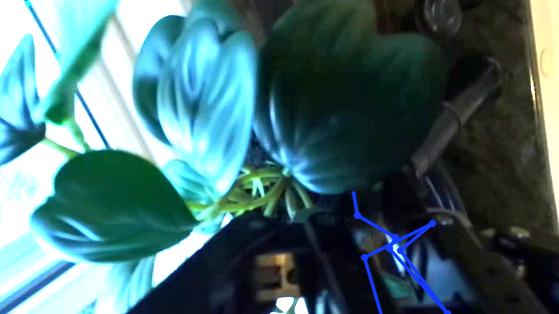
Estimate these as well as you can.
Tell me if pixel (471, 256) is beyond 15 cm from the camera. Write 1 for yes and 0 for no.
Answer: 0
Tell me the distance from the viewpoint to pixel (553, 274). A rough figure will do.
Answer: 11 cm
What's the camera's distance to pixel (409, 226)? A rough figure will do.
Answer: 13 cm
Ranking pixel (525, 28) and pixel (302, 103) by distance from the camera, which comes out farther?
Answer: pixel (525, 28)
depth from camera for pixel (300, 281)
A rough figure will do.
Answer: 12 cm
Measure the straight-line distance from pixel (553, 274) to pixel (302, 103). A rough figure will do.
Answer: 8 cm
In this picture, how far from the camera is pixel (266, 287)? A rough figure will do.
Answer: 12 cm
